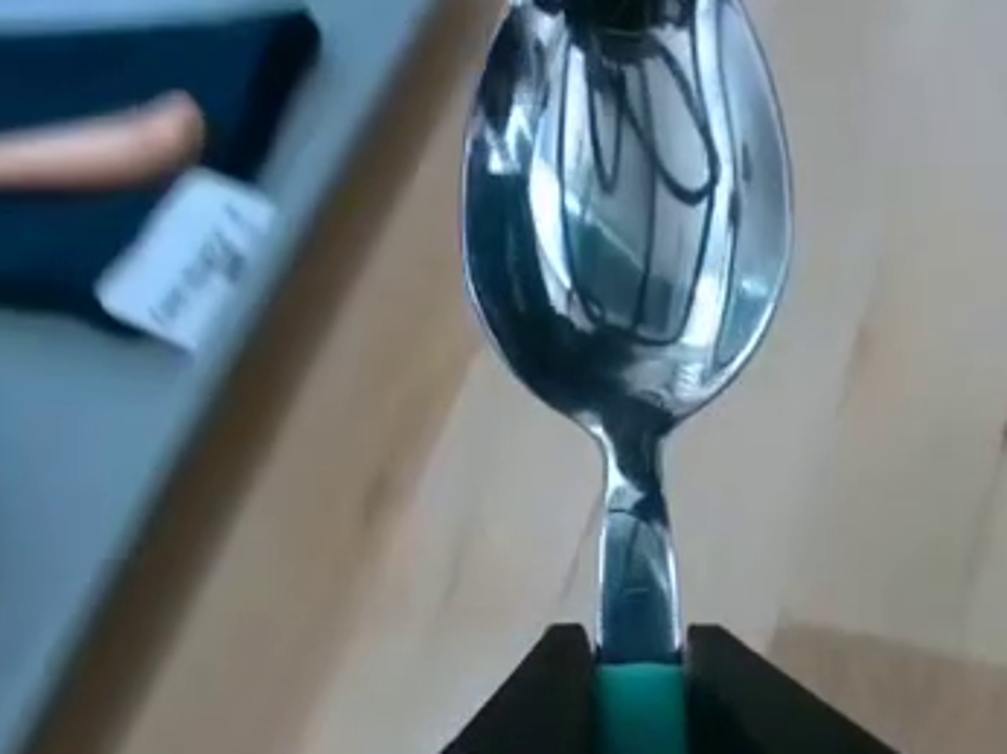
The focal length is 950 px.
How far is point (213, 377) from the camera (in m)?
0.223
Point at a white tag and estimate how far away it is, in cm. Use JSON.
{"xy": [170, 286], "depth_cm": 25.3}
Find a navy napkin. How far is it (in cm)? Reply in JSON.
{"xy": [16, 251], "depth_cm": 28.3}
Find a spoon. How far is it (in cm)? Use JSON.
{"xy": [624, 132], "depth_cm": 10.4}
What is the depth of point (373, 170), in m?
0.274
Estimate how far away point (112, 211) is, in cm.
27.7
